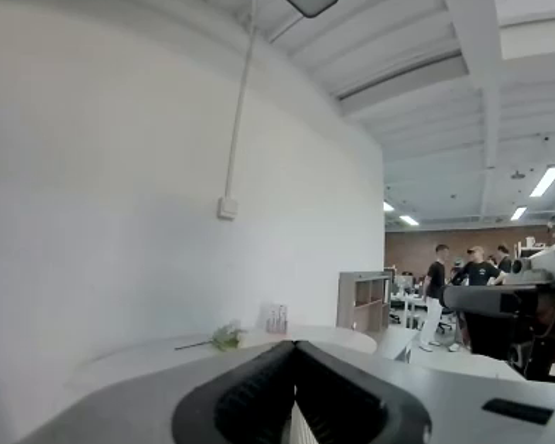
Q1. If I'm looking through this camera, how far away is the spot at <402, 159>?
A. 2.84 meters B. 6.24 meters C. 1.92 meters D. 4.21 meters
A1. A

Q2. Can you tell if the spot at <252, 43> is closer to the camera than the spot at <116, 361>?
A. Yes B. No
A2. B

Q3. whats closer to the camera the spot at <292, 246> or the spot at <357, 77>
A. the spot at <292, 246> B. the spot at <357, 77>
A3. A

Q4. What's farther from the viewpoint: the spot at <334, 208> or the spot at <402, 255>?
A. the spot at <402, 255> B. the spot at <334, 208>
A4. A

Q5. What's the spatial distance between the spot at <402, 159> and the spot at <357, 77>?
A. 1.09 meters B. 4.43 meters C. 2.78 meters D. 1.74 meters
A5. D

Q6. If I drew a straight line from the spot at <116, 361> to the spot at <252, 43>, how long would it be?
A. 1.83 meters B. 1.09 meters
A6. A

